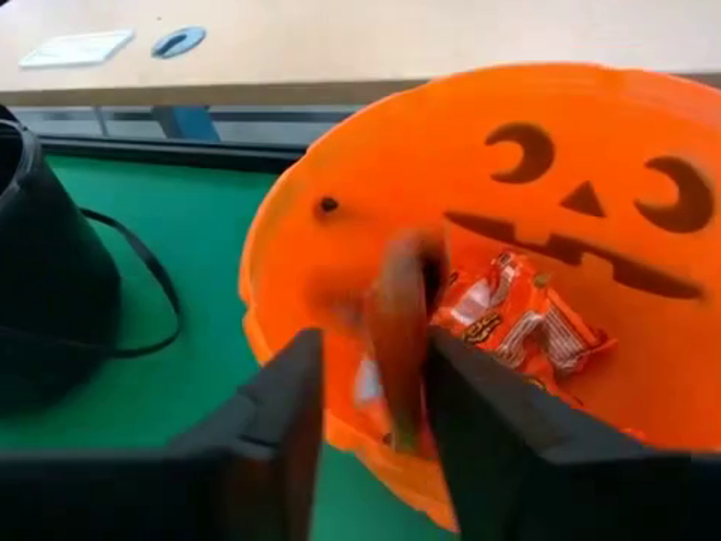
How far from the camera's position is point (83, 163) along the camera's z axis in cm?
51.4

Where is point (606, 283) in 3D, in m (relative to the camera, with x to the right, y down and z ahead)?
(0.121, 0.006, 0.249)

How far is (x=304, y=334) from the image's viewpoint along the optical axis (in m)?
0.10

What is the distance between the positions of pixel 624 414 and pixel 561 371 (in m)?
0.03

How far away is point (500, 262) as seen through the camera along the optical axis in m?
0.26

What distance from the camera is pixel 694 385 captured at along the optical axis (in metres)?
0.20

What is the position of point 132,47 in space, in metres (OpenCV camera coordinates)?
(-0.307, -0.300, 0.631)

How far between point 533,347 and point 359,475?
106mm

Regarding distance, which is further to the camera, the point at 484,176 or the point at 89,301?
the point at 89,301

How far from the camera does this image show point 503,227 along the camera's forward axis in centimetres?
26.5

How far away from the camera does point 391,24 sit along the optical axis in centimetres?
51.2

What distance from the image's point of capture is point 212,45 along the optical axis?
1.895 feet

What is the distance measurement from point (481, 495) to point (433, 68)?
427mm

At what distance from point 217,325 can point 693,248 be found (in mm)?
267

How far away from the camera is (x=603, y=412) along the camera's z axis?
0.24 m

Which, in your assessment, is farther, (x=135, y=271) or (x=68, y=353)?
(x=135, y=271)

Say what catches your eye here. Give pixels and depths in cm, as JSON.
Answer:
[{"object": "orange candy", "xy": [398, 353], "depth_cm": 9.9}, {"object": "orange bucket", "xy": [691, 257], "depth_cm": 20.0}]

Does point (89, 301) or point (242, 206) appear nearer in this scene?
point (89, 301)
